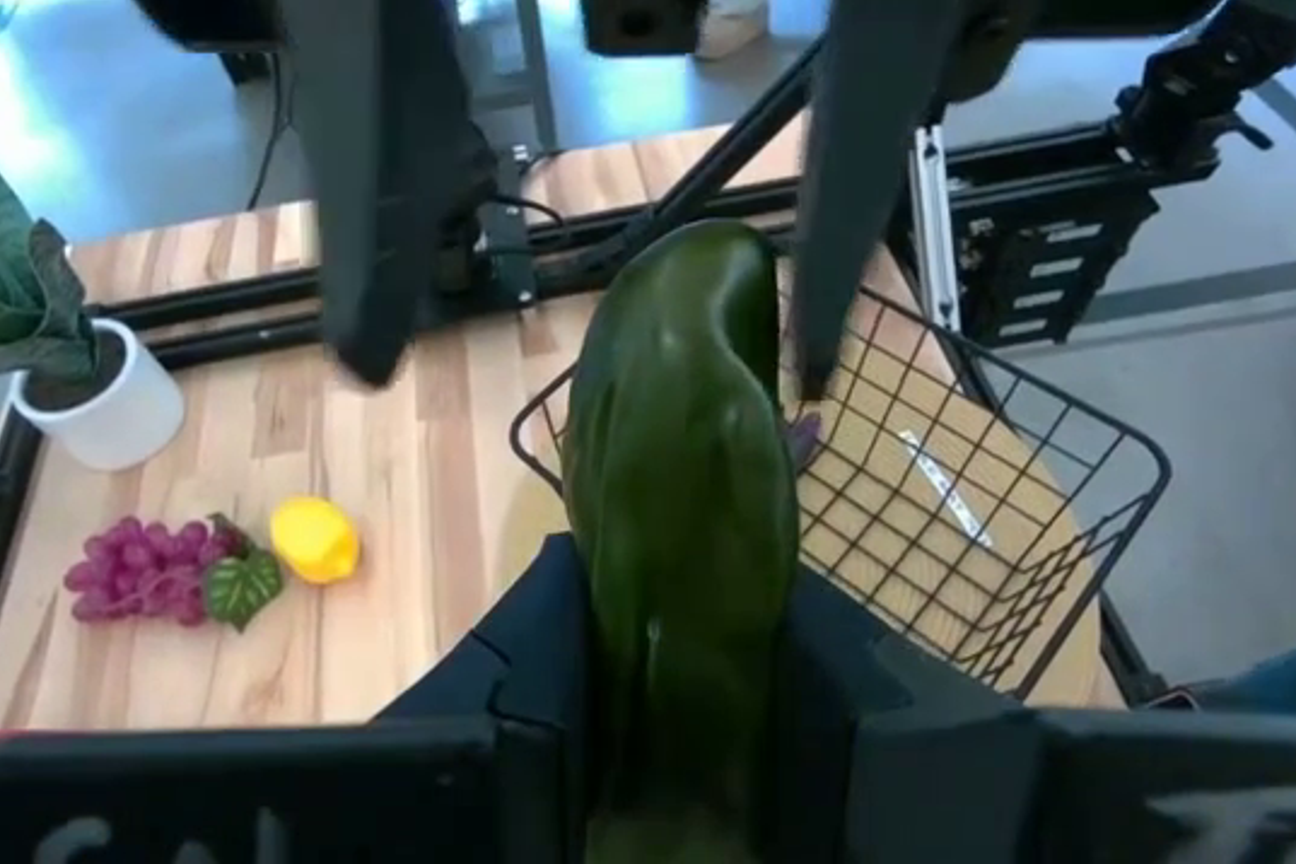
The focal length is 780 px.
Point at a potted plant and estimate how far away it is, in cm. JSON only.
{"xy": [42, 310], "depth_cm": 50.8}
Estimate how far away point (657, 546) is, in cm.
7.9
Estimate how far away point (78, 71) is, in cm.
274.9
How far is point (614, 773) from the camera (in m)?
0.08
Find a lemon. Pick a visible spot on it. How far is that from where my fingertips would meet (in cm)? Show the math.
Where the fingertips would meet: pixel (649, 574), depth ≈ 11.0 cm
Lemon: pixel (317, 539), depth ≈ 51.5 cm
Forward = object depth - fingertip depth = 51.5 - 11.0 = 40.5 cm
Right of the fingertips ≈ -18.1 cm
Down from the fingertips ≈ 4.8 cm
Distance = sqrt(forward^2 + right^2 + down^2) = sqrt(40.5^2 + (-18.1)^2 + 4.8^2) = 44.6 cm
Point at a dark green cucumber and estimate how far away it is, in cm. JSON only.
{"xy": [684, 454], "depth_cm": 7.8}
